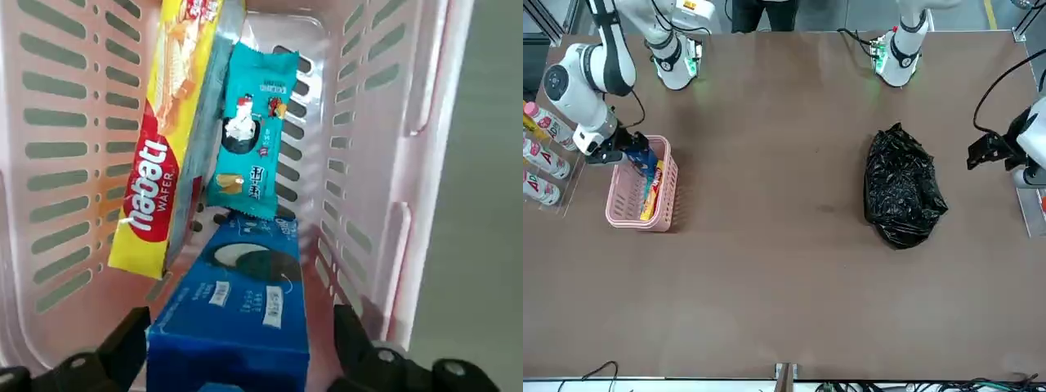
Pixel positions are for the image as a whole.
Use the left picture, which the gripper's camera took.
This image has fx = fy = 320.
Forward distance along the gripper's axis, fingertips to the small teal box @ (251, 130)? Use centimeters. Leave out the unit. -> 9.1
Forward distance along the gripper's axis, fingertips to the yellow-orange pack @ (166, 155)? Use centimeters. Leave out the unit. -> 3.3
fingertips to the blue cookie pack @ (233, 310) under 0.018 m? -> Nope.
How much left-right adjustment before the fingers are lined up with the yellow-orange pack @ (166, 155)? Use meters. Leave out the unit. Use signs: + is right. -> -0.046
